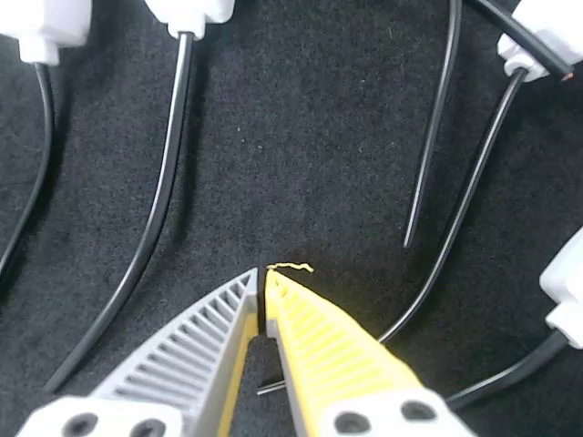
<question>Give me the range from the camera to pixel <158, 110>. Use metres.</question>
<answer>0.148 m</answer>
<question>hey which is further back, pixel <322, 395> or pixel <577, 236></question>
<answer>pixel <577, 236></answer>
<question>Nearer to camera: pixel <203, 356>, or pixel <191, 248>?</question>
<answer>pixel <203, 356></answer>
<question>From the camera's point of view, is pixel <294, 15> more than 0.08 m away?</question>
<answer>yes</answer>
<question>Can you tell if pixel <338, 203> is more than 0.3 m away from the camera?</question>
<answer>no</answer>
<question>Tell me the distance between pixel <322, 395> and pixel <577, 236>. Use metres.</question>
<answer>0.102 m</answer>
